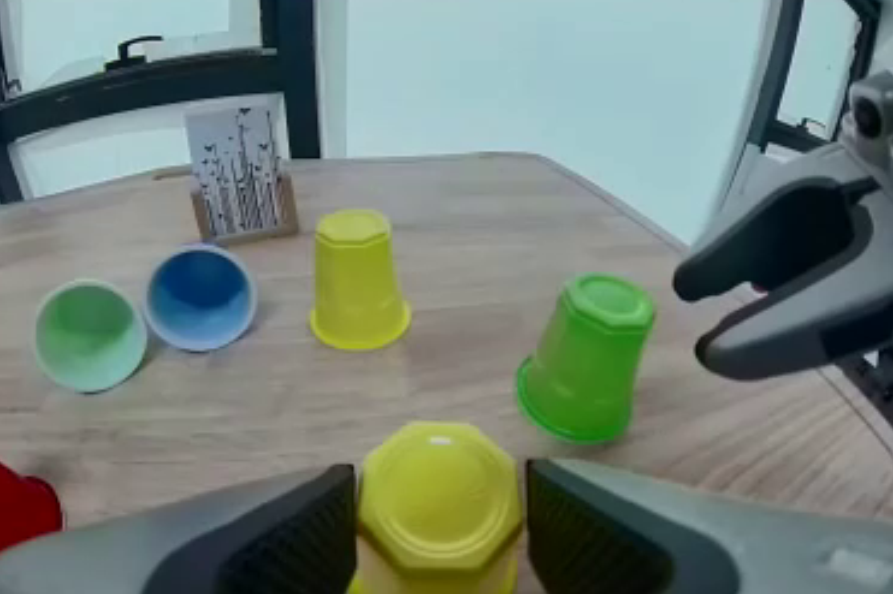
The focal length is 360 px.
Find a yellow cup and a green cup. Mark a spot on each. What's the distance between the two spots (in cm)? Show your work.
Yellow cup: pixel (359, 309), depth ≈ 23.0 cm
Green cup: pixel (578, 376), depth ≈ 17.3 cm
Gap in the image plane ≈ 12.4 cm
Depth gap = 23.0 − 17.3 = 5.7 cm
Distance = √(gap in the image plane² + depth gap²) = √(12.4² + 5.7²) = 13.6 cm
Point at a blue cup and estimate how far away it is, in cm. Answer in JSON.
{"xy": [198, 304], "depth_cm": 23.6}
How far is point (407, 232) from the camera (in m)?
0.389
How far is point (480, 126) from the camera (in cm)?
98.8
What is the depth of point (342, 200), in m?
0.452
